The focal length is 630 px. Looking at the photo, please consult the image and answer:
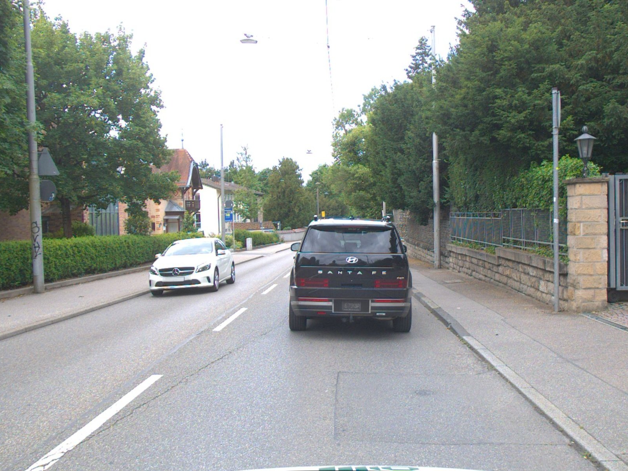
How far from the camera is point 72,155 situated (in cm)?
2639

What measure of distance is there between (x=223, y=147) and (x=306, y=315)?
3803 centimetres

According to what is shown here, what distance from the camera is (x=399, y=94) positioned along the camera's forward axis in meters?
28.7

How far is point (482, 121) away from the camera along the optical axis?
13371 millimetres

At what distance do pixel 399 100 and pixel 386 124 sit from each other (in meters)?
1.22

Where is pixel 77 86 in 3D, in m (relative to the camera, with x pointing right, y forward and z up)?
(-10.22, 27.74, 6.13)

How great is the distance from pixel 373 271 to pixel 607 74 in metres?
7.32

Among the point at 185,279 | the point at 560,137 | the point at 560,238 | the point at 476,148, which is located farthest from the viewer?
the point at 185,279

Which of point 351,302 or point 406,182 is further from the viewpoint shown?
point 406,182

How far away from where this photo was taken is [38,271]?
57.8 feet

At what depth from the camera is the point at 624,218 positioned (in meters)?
10.2

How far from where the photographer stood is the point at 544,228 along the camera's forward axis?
12.1 metres

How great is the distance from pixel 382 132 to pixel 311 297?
21351 mm

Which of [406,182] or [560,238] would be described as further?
[406,182]

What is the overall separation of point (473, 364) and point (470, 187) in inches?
460

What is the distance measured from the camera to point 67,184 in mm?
26743

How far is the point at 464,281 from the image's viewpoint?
57.2ft

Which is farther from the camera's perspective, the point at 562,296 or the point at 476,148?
the point at 476,148

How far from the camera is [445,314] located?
1124 centimetres

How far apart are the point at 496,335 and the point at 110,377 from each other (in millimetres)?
5237

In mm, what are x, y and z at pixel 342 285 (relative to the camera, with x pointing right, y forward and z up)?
(390, 8774, -667)

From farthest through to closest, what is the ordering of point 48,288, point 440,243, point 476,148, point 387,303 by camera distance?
point 440,243, point 48,288, point 476,148, point 387,303

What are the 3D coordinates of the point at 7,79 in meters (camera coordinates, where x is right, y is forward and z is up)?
(-7.36, 15.48, 3.58)
